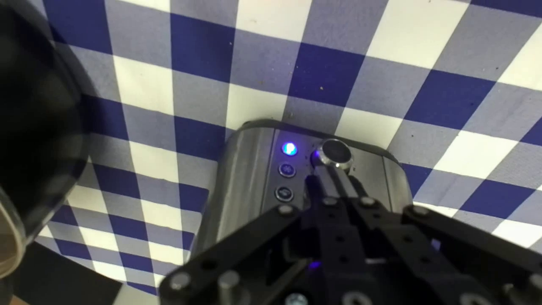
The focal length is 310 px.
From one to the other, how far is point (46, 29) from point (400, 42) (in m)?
0.246

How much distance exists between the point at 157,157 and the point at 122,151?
34 millimetres

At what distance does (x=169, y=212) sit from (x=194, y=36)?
20.8 cm

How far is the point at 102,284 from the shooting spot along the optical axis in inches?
31.13

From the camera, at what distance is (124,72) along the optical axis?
238mm

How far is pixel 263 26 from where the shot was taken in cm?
20.3

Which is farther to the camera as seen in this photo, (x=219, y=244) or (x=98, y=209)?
(x=98, y=209)

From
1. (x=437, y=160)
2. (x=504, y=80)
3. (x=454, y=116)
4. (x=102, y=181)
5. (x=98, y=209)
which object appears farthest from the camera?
(x=98, y=209)

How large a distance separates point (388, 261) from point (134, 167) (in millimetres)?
270

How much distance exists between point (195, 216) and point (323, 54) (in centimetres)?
22.7

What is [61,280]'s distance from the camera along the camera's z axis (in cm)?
68.7

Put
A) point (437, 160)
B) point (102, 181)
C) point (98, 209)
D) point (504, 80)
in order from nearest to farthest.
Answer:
1. point (504, 80)
2. point (437, 160)
3. point (102, 181)
4. point (98, 209)

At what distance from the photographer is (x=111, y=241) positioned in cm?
40.2

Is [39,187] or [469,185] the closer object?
[39,187]

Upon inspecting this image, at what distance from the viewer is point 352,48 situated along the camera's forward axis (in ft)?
0.672

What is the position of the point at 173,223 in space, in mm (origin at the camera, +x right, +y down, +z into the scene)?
(-113, 81, 359)

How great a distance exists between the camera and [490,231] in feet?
0.982

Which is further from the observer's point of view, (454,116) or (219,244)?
(454,116)

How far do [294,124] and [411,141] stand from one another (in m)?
0.093

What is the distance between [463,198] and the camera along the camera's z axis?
0.910 ft

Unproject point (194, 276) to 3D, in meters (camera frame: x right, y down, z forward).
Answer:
(-0.021, 0.034, 0.085)

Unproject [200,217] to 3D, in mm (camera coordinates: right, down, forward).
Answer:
(-79, 71, 344)

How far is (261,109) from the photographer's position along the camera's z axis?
0.244 m
